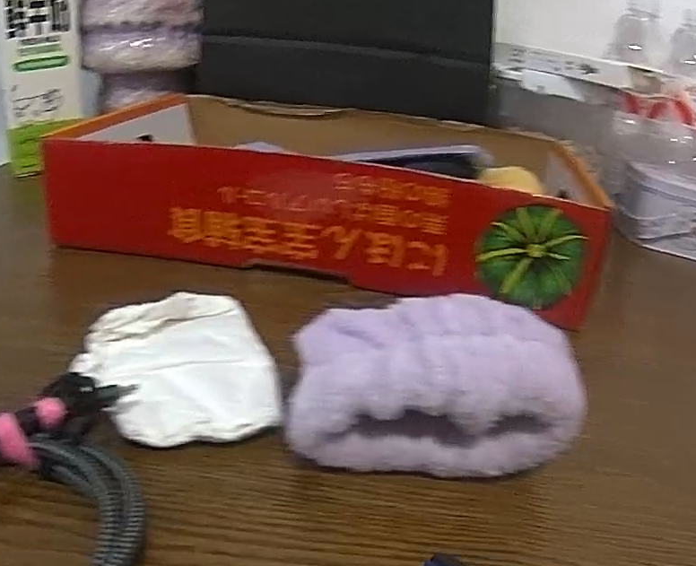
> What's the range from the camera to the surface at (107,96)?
23.0 inches
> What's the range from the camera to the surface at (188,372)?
9.6 inches
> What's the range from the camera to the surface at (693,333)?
15.0 inches
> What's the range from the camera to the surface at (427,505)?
8.2 inches
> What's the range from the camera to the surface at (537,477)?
9.0 inches
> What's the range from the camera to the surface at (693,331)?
15.2 inches
